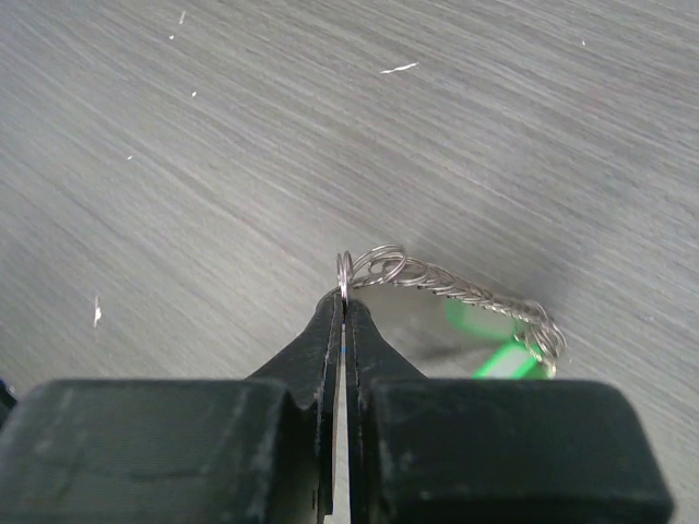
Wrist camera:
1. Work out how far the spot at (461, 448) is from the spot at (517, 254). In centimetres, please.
23.9 centimetres
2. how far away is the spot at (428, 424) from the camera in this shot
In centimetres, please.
3.9 centimetres
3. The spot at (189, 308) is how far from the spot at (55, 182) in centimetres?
17.1 centimetres
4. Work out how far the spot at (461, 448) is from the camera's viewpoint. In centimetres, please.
3.4 centimetres
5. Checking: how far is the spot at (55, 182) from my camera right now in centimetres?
35.6 centimetres
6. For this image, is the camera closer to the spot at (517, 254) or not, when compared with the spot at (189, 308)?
Yes
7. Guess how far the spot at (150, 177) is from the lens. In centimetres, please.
33.0 centimetres
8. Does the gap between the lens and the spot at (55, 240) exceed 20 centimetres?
Yes
